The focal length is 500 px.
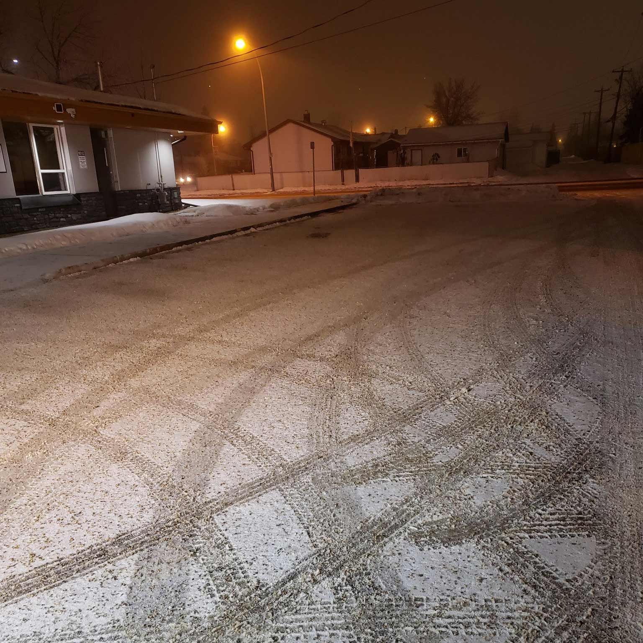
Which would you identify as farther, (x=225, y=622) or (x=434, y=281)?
(x=434, y=281)

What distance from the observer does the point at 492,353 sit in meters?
4.76

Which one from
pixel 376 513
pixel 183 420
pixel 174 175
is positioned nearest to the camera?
pixel 376 513

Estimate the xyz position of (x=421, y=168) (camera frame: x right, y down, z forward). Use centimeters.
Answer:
(831, -1269, 4169)

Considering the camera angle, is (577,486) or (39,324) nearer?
(577,486)

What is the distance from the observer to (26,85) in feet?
45.8

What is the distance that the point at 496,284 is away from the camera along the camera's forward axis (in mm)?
7277

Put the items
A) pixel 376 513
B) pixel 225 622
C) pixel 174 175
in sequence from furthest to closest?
pixel 174 175, pixel 376 513, pixel 225 622

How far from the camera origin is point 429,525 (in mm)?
2596

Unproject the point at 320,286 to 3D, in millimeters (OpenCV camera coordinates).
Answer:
(-9, -518, 7516)

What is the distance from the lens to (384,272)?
8.27m

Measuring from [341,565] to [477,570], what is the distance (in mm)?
624

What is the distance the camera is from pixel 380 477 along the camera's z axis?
9.80 ft

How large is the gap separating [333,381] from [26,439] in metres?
2.32

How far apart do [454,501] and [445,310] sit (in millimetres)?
3619

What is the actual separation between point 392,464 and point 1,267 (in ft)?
30.9

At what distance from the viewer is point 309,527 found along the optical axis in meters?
2.61

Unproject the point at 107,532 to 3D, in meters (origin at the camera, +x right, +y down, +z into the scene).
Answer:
(-1.11, 1.10, 2.60)

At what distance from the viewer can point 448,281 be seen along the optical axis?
24.6ft

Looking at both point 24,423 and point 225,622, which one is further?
point 24,423

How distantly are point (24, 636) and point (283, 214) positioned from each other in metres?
16.1

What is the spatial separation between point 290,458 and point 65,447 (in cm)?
154

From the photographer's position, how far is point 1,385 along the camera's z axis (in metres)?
4.36
